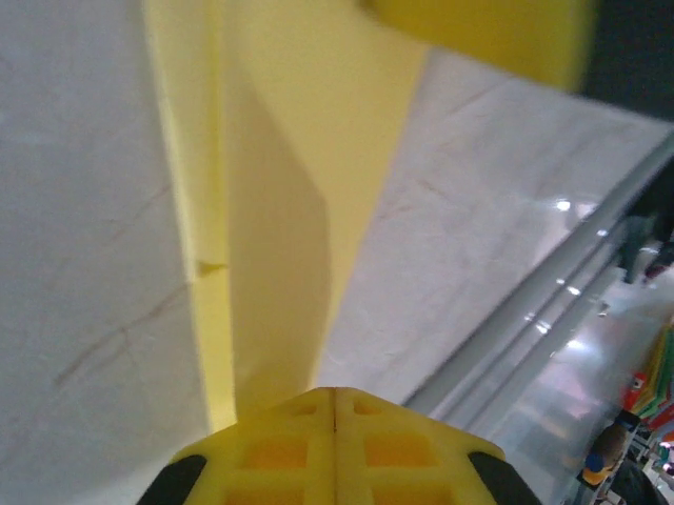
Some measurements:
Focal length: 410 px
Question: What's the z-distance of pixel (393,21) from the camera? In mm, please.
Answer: Roughly 71 millimeters from the viewpoint.

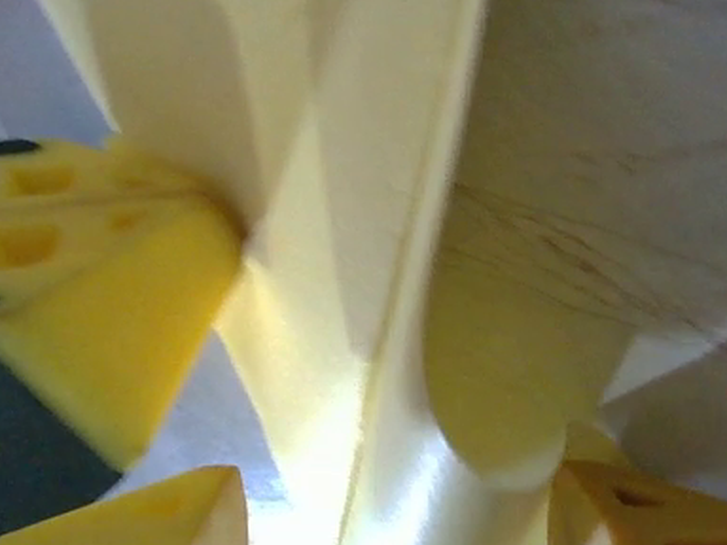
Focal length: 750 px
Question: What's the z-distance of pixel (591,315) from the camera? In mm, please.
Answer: Roughly 80 millimeters from the viewpoint.

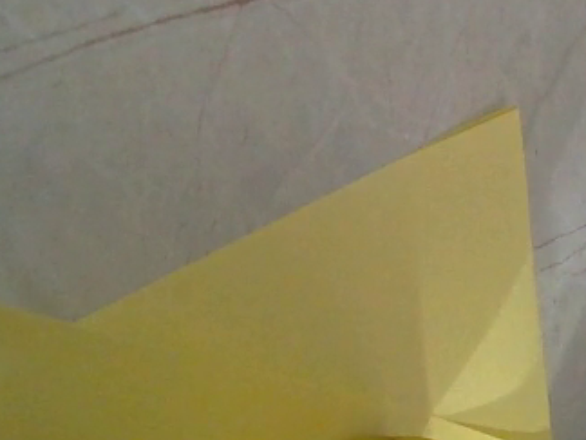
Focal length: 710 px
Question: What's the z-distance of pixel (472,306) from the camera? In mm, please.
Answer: Roughly 100 millimeters from the viewpoint.

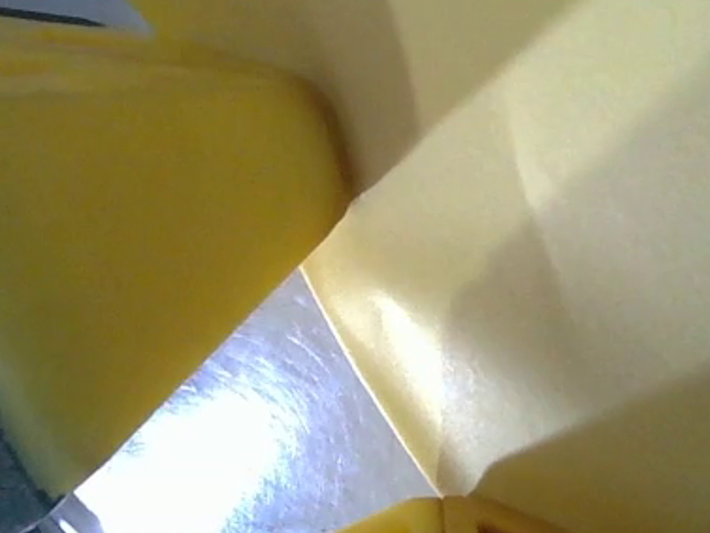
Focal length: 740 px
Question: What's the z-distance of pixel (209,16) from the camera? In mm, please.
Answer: Roughly 82 millimeters from the viewpoint.

